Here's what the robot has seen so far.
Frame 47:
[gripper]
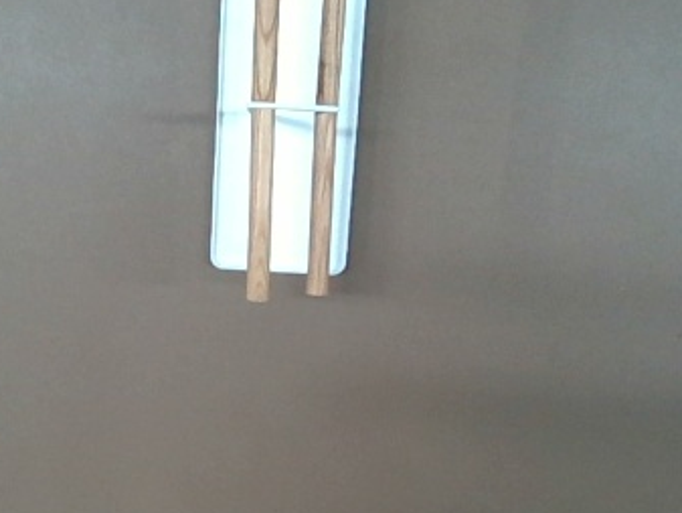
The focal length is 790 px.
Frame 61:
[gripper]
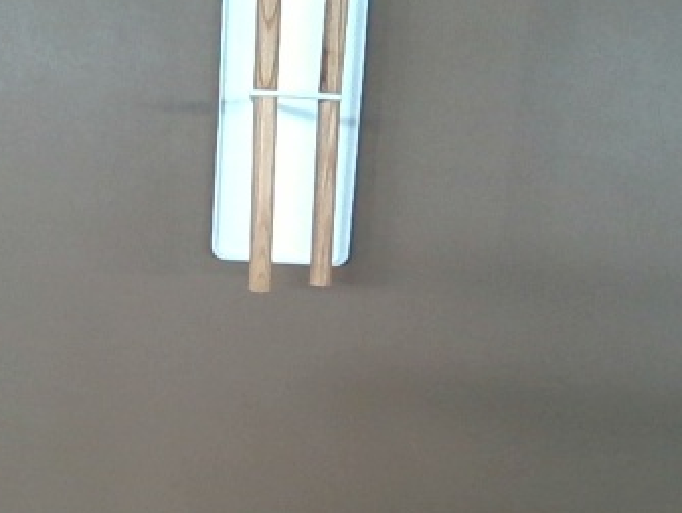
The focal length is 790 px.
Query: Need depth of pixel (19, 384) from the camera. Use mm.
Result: About 614 mm
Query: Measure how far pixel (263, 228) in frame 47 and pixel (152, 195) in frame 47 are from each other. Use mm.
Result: About 155 mm
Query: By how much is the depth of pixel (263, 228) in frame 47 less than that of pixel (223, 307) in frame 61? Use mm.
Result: 128 mm
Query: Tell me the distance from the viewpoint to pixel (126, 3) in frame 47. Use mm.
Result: About 587 mm
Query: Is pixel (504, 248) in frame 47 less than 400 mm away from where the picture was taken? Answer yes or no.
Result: No
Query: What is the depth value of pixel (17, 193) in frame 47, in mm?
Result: About 598 mm
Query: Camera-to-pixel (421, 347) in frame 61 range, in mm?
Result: About 635 mm
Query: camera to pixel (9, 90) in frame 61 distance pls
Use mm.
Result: About 583 mm
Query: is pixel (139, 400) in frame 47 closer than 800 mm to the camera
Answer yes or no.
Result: Yes
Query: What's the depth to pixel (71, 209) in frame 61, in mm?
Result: About 599 mm
